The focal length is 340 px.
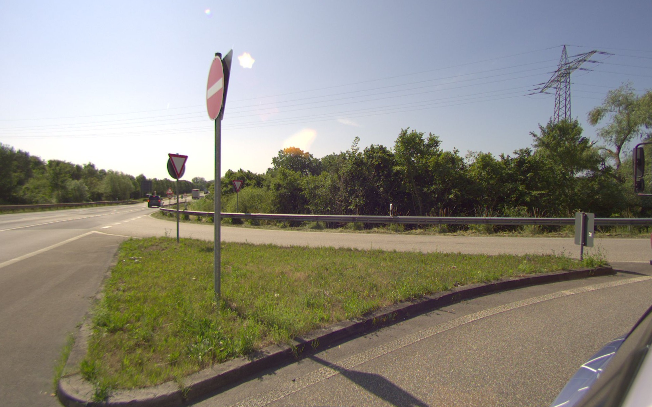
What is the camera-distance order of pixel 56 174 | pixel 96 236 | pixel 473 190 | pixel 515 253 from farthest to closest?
pixel 56 174
pixel 473 190
pixel 96 236
pixel 515 253

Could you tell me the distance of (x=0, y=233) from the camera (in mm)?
14244

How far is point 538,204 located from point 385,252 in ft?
61.1

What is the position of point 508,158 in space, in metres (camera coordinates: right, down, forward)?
(13.46, -2.87, 24.21)

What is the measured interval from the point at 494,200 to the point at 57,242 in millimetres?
24489

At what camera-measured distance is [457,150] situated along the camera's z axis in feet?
70.8

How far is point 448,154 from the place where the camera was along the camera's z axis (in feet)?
72.4

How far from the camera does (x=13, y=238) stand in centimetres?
1235

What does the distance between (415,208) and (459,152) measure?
540cm

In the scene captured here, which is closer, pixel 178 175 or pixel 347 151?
pixel 178 175

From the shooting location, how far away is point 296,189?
28.3 m

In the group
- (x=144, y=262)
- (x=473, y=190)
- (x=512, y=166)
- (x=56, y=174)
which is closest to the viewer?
(x=144, y=262)

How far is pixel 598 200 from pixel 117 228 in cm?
3248

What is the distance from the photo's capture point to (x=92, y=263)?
7691mm

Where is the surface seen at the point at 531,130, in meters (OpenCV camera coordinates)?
(16.80, -5.35, 26.92)

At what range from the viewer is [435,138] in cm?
2116

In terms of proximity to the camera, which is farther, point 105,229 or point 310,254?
point 105,229

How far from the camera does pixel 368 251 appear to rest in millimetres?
8935

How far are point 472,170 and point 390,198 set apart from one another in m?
6.81

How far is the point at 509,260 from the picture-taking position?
7.43 metres

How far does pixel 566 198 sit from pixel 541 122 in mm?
6065

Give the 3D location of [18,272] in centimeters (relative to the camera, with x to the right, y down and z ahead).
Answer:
(-603, 139, 671)

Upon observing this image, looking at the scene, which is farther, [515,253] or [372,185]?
[372,185]
